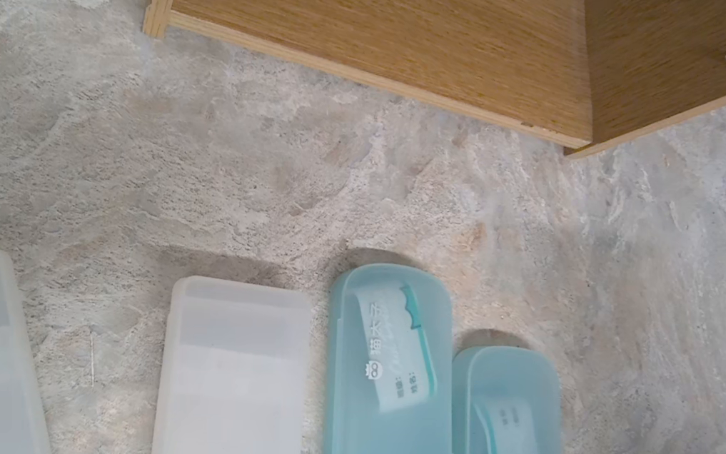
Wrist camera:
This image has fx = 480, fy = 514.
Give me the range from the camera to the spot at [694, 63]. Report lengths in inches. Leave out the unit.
12.7
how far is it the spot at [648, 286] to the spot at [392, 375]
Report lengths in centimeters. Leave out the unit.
25.6
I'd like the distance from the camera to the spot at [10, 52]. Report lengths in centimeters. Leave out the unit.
20.3
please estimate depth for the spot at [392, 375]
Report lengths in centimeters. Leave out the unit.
26.3
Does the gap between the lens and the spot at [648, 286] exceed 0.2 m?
Yes
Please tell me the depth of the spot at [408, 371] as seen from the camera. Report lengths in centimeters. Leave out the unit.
26.8
